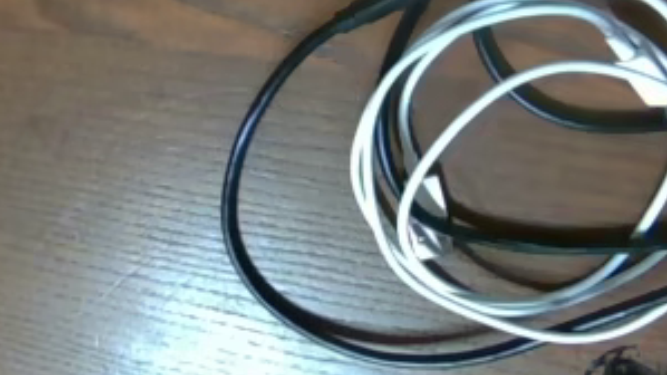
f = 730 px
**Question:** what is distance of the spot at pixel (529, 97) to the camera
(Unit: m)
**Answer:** Roughly 0.227 meters

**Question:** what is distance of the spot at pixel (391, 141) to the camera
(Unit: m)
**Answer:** Roughly 0.234 meters

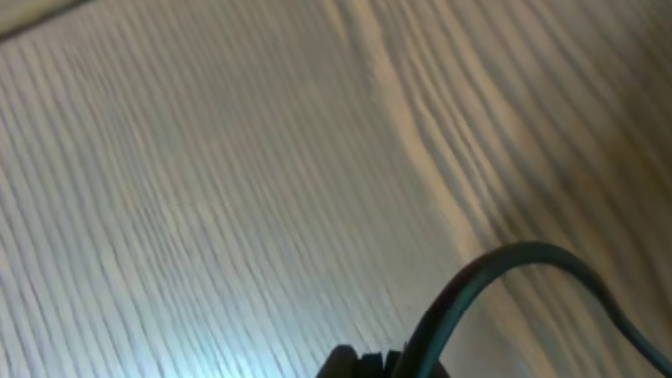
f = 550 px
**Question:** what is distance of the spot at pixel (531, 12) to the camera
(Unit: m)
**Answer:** Roughly 0.213 meters

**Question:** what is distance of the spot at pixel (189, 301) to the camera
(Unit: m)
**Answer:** Roughly 0.210 meters

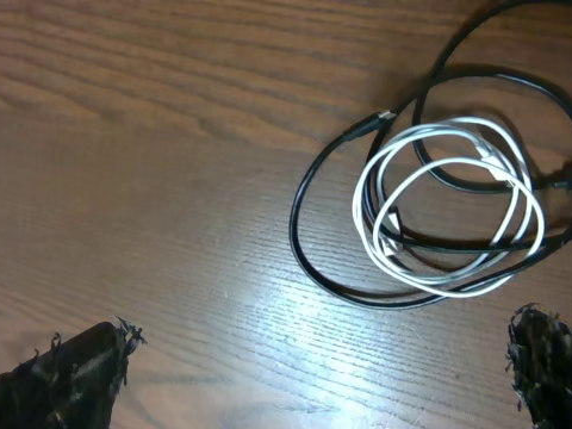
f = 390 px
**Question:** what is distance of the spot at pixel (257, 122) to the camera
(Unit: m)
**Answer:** Roughly 0.255 meters

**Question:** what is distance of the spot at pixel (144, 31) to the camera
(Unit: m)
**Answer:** Roughly 0.268 meters

